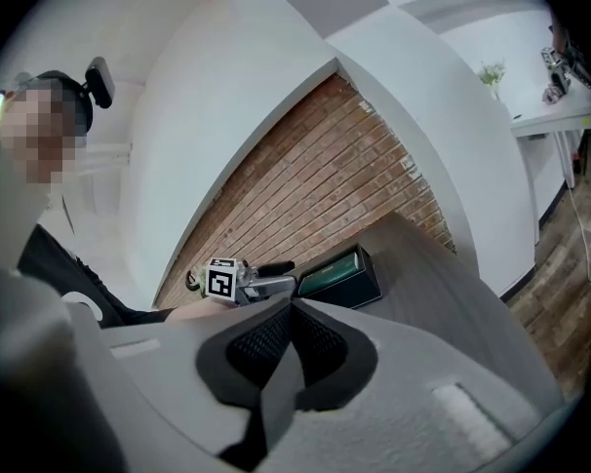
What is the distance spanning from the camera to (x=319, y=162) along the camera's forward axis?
24.78 inches

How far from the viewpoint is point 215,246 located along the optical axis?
3.443ft

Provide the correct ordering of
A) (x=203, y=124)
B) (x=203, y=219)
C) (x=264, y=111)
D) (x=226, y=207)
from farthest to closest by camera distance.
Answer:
(x=203, y=219) → (x=226, y=207) → (x=203, y=124) → (x=264, y=111)

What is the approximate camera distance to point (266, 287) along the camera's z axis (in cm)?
27.4

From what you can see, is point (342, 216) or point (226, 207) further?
point (226, 207)

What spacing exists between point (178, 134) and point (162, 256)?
3.978 feet

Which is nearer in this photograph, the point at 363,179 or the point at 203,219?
the point at 363,179

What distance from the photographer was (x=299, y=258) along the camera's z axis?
836mm

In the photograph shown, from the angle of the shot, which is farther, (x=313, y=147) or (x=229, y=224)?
(x=229, y=224)

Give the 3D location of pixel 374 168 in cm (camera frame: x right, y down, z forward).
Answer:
(34.7, -29.4, 56.0)

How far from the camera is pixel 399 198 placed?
0.56 meters

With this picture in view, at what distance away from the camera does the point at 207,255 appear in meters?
1.12

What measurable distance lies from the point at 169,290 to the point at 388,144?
9.770ft

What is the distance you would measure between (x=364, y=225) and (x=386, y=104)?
51.5 cm

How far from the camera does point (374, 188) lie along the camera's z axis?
59.2cm

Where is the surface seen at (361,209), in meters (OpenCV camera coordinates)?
(0.303, -0.124, 0.640)

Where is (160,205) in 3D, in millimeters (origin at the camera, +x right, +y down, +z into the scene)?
(-1125, -248, 955)

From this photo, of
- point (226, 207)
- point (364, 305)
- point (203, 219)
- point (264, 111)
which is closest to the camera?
point (364, 305)

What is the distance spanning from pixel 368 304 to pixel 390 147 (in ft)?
2.04

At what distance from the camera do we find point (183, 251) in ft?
4.10

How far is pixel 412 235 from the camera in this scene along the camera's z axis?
1.199 ft

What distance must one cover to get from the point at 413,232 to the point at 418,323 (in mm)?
286

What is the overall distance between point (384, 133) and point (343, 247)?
1.775 ft
